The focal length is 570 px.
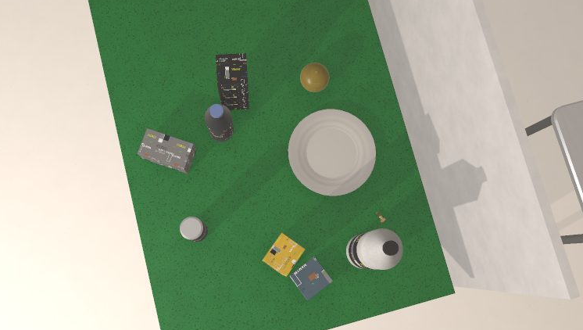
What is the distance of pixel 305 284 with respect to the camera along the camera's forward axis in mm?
1402

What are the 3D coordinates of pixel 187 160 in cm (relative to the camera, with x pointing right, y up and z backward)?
(-25.4, 1.0, -139.2)

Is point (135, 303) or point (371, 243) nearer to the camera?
point (371, 243)

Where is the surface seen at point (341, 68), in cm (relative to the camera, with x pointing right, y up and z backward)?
(13.4, 26.0, -153.4)

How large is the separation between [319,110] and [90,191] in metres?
1.004

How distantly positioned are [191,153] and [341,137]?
15.37 inches

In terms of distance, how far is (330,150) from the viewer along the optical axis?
4.885 ft

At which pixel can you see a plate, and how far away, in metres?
(331, 152), 1.488 metres

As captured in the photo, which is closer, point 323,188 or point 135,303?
point 323,188

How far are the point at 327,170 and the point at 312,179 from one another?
1.89 inches

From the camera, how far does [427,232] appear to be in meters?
1.471

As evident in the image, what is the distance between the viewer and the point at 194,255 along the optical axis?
4.681 feet

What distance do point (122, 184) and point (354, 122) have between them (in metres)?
0.982

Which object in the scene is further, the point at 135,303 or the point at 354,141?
the point at 135,303

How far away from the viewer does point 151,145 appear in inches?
54.84

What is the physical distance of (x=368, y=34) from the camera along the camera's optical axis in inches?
61.24

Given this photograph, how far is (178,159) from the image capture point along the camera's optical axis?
1391 millimetres

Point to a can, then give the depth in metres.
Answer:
(193, 229), 1.305 metres

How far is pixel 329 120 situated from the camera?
149.6 cm

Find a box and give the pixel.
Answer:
(310, 278)

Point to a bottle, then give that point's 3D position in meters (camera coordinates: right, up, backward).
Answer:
(219,122), at (-0.168, 0.099, -1.327)
